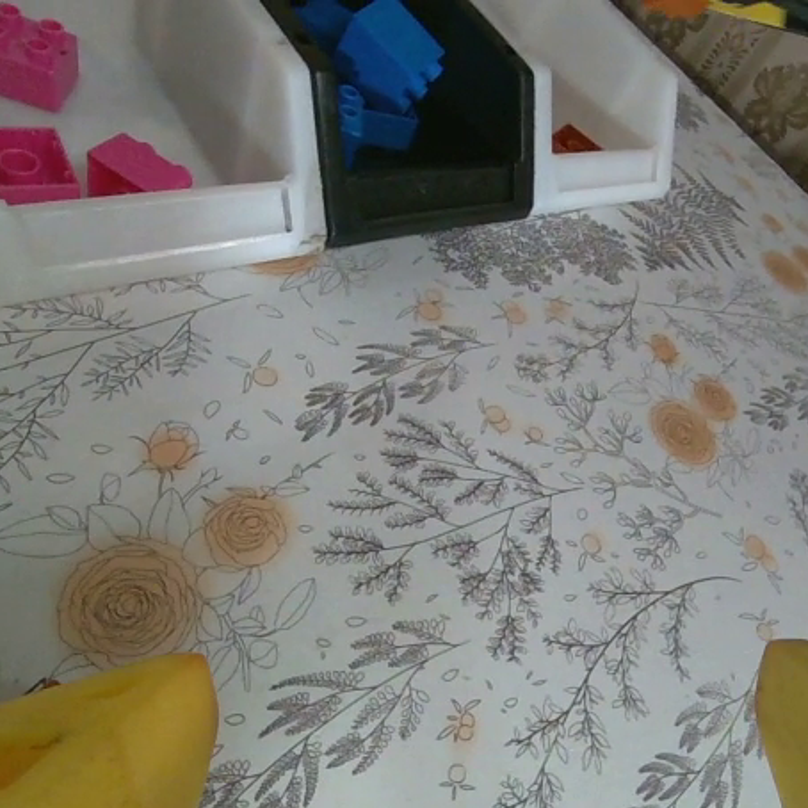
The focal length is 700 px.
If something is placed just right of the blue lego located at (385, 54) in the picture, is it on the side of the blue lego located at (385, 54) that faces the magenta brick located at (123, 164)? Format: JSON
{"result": "no"}
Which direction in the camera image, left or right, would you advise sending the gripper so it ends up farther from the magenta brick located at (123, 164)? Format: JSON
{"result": "right"}
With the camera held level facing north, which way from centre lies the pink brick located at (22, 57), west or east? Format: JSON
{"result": "west"}
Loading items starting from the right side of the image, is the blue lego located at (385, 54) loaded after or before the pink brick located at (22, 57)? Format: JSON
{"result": "before"}
